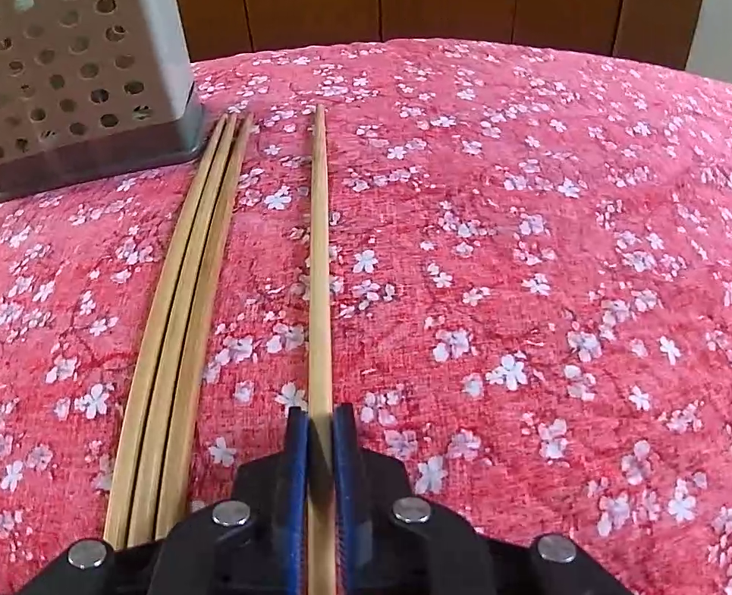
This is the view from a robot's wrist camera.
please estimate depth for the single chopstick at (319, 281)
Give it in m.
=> 0.157 meters.
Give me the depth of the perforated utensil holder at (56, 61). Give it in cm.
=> 15.5 centimeters.
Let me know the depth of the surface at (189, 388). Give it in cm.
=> 13.2 centimeters.
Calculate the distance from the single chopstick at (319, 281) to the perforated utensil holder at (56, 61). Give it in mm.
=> 156 millimeters.
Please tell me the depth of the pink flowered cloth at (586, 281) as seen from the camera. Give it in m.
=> 0.162 meters.
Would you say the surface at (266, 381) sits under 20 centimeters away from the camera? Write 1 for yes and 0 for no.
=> 1
